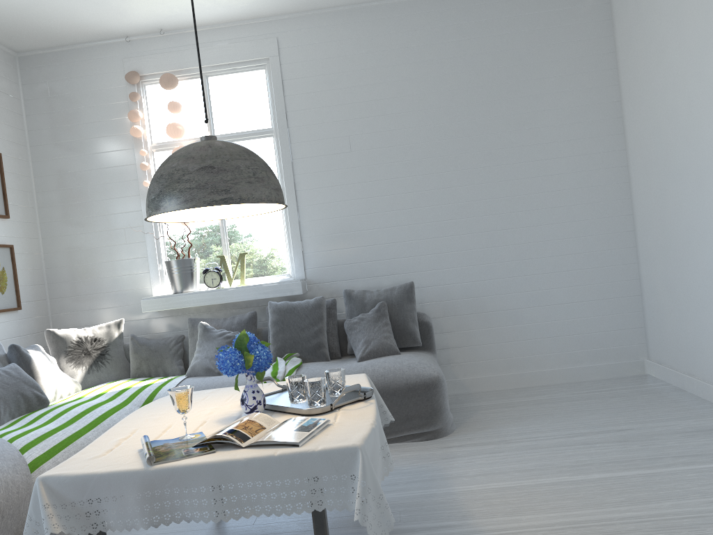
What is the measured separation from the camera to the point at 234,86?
5869mm

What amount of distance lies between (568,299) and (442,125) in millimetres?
1980

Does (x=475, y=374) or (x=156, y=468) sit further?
(x=475, y=374)

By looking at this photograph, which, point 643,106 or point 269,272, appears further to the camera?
point 269,272

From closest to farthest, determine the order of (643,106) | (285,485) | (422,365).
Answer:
(285,485), (422,365), (643,106)

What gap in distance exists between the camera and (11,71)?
19.0 ft

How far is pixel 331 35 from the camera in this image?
573cm

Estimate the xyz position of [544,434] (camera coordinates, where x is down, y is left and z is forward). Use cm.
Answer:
(106, -129, 421)

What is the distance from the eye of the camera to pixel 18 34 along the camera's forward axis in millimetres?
5487

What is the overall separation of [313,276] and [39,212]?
2725 millimetres

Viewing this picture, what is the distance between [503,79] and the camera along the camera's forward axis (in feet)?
18.6

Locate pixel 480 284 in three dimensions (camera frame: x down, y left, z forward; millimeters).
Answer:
(54, -1146, 5726)

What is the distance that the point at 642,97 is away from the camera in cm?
514

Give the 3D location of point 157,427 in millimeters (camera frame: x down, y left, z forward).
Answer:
(636, 854, 2643)

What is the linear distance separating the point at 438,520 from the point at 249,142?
4.03m

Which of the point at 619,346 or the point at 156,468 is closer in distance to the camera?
the point at 156,468

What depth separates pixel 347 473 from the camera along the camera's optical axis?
6.60 ft

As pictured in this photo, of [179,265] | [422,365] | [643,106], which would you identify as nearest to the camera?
[422,365]

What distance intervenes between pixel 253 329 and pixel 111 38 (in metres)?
3.08

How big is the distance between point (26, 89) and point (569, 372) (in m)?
5.78

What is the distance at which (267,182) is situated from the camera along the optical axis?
251cm

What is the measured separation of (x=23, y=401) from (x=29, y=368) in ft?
1.11

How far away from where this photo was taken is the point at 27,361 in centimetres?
445
